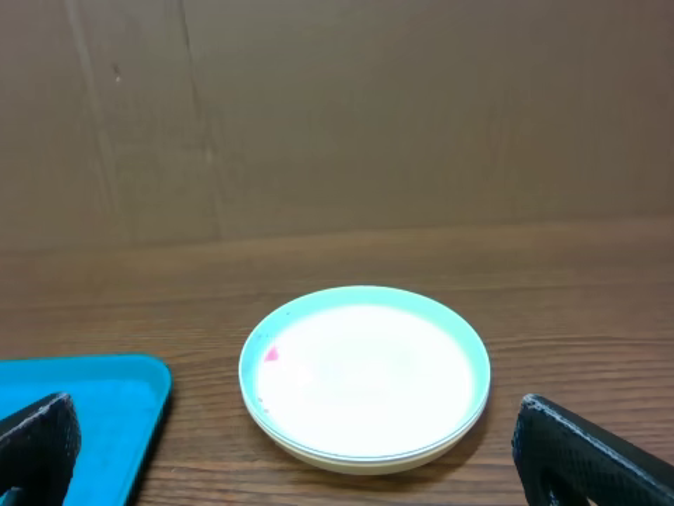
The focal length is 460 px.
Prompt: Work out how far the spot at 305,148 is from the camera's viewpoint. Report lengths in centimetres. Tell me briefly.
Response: Along the camera's viewing axis, the spot at 305,148 is 58.0 cm out.

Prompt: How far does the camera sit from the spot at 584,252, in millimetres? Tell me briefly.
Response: Looking through the camera, the spot at 584,252 is about 533 mm away.

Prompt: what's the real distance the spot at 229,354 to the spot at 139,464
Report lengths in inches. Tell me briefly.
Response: Straight-line distance, the spot at 229,354 to the spot at 139,464: 5.2 in.

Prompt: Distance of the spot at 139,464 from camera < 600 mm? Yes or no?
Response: Yes

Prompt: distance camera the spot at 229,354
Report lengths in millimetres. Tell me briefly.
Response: From the viewpoint of this photo, the spot at 229,354 is 403 mm away.

